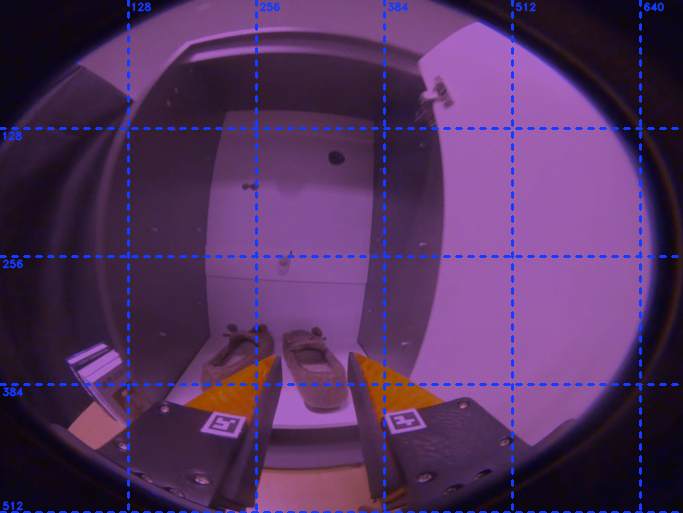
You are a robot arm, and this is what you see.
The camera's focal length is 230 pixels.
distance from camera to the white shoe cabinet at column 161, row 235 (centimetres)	23.6
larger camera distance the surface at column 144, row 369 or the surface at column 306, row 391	surface at column 306, row 391
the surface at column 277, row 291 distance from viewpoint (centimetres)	45.7
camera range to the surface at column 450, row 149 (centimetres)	21.5
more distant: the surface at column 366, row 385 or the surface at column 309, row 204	surface at column 309, row 204
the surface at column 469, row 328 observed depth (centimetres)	18.7
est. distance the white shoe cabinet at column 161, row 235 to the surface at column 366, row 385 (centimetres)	30.0
